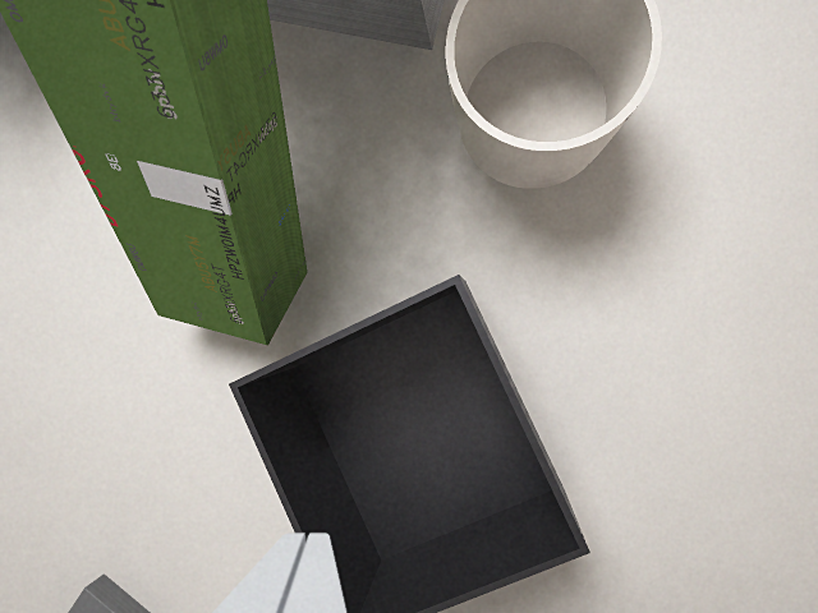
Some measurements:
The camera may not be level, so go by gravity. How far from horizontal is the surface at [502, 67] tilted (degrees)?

Approx. 0°.

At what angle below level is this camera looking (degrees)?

Approx. 82°.

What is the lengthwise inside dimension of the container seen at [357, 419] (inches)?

Approx. 4.0 in.

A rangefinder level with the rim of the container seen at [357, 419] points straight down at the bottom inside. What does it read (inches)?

Approx. 2.4 in.

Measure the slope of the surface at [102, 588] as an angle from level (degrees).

Approx. 90°.

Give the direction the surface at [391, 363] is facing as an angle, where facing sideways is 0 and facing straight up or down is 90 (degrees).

Approx. 90°.

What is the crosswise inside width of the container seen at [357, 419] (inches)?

Approx. 3.6 in.

